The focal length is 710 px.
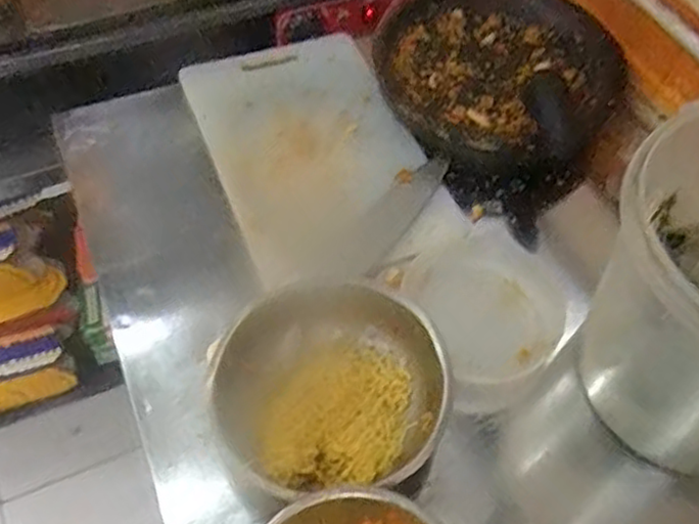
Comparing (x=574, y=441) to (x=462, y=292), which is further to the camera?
(x=574, y=441)

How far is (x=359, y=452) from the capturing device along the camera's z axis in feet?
2.022

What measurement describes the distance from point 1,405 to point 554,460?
102.2 centimetres

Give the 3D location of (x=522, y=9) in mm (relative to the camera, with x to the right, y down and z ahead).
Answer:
(221, -322, 908)

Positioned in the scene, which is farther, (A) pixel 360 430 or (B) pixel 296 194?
(B) pixel 296 194

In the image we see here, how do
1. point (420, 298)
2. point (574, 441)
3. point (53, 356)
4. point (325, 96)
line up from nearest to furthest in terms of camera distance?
1. point (420, 298)
2. point (574, 441)
3. point (325, 96)
4. point (53, 356)

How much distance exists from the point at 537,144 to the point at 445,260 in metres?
0.174

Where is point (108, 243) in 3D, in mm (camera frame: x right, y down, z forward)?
(-449, -35, 1327)

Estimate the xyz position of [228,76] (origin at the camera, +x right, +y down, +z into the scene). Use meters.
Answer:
(-0.149, -0.229, 0.877)

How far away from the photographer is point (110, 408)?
1.406m

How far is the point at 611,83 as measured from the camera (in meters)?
0.841

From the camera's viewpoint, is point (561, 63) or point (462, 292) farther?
point (561, 63)

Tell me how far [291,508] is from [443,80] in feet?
1.747

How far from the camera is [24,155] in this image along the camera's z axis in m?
0.895

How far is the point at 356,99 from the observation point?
2.813 ft

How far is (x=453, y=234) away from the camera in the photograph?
29.26 inches

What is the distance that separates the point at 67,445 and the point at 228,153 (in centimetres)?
86.9

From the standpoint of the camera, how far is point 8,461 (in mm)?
1384

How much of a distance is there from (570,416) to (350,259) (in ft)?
0.987

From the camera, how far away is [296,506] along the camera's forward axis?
523mm

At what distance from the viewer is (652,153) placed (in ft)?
1.761

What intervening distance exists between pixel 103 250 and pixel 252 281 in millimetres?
700

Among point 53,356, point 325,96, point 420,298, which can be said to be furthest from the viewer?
point 53,356
